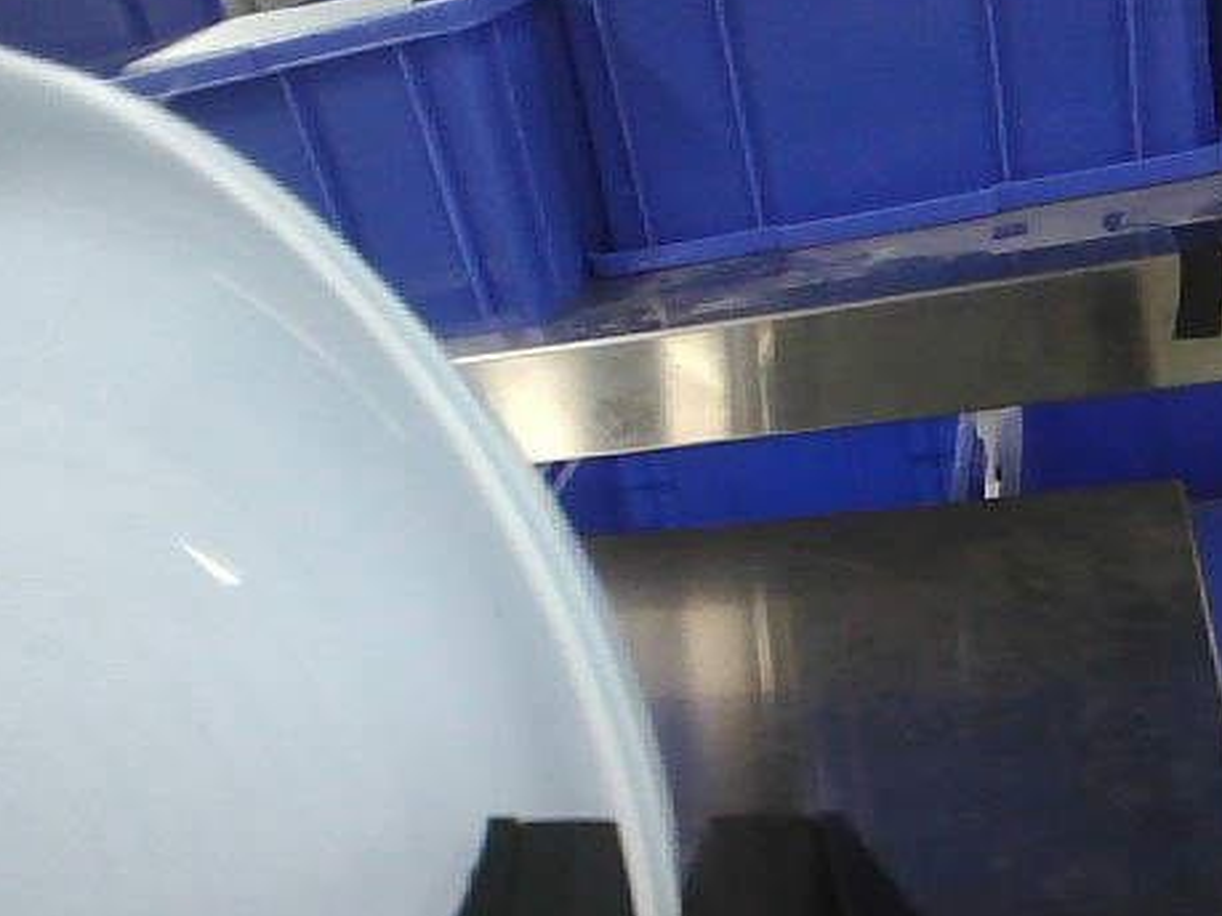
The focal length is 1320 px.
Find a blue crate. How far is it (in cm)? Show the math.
Location: (781, 102)
Edges: (590, 115), (1208, 33)
Span in pixels = √((1208 - 590)² + (115 - 33)²) = 623 px
Physical span ≈ 32.2 cm
Depth = focal length · physical span / span in pixels = 1320 · 32.2 / 623 = 68.2 cm
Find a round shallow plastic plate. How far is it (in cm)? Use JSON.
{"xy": [201, 616], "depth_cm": 15.8}
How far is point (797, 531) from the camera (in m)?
0.619
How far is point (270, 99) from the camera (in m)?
0.673
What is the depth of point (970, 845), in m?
0.410
